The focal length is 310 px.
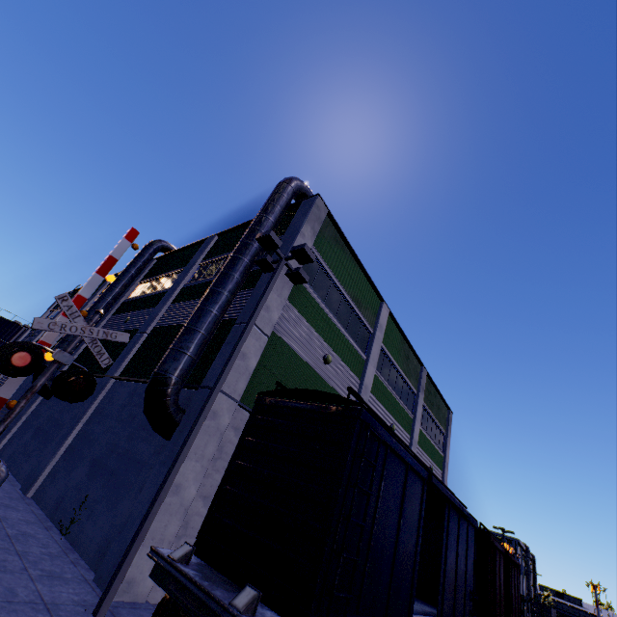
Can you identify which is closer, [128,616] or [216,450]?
[128,616]

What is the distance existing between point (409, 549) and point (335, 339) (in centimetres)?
874

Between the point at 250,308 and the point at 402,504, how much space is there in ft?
24.6

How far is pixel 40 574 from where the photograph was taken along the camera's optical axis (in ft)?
21.6

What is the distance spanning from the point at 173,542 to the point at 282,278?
864cm

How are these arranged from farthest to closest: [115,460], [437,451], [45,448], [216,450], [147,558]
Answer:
[437,451], [45,448], [115,460], [216,450], [147,558]

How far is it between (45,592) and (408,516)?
7713 millimetres

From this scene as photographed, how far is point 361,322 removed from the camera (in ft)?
57.0

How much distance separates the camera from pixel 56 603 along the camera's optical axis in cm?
582

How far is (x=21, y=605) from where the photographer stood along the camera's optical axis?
5336 mm

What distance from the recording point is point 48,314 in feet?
123

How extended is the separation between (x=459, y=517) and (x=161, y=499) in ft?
32.2

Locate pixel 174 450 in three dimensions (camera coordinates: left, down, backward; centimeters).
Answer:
(375, 396, -860)

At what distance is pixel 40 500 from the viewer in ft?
36.6

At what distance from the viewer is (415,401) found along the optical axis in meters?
22.5

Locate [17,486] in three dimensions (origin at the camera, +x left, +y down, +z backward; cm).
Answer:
(1173, 718, -1245)

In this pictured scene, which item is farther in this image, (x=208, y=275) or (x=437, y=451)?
(x=437, y=451)

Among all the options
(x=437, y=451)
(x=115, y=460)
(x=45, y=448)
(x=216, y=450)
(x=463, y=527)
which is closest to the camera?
(x=216, y=450)

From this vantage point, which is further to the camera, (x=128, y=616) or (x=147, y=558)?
(x=147, y=558)

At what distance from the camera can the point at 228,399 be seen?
958 cm

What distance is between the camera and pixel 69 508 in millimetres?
9898

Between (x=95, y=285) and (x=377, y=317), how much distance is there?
1453 cm

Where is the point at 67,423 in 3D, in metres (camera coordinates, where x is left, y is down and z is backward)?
(10.99, 5.26, -14.09)
